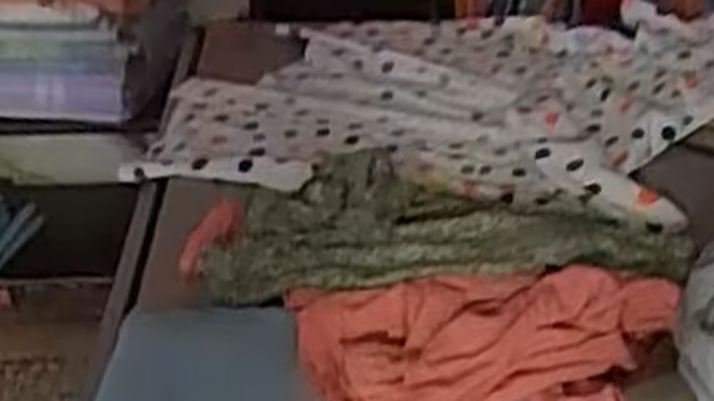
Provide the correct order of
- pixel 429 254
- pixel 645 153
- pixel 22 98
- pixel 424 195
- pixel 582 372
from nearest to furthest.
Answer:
pixel 582 372 < pixel 429 254 < pixel 424 195 < pixel 645 153 < pixel 22 98

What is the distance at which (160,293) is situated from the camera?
0.972 meters

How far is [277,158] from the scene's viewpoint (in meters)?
1.176

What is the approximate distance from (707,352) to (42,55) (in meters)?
1.449

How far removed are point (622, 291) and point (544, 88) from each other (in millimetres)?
493

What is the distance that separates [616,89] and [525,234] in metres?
0.419

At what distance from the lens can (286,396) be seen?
0.855m

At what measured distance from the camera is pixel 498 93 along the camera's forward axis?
1.299 meters

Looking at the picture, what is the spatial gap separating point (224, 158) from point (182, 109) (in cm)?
16.6

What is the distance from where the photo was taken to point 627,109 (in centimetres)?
122.3

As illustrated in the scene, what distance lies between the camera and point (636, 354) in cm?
84.1

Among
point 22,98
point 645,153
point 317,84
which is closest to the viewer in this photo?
point 645,153

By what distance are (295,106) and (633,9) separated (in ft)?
1.683

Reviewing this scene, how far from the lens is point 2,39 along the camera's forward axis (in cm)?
188.0

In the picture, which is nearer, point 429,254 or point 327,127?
point 429,254

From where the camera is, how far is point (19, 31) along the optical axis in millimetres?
1876

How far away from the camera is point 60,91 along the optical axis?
6.364 ft

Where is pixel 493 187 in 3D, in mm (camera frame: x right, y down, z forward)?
(132, -13, 1122)

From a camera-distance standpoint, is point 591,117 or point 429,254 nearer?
point 429,254

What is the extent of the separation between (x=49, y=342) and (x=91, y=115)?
510 millimetres

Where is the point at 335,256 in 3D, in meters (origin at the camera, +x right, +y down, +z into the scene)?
(-0.017, 0.046, 0.951)

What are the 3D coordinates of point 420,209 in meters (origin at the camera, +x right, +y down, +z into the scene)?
(0.057, 0.008, 1.024)
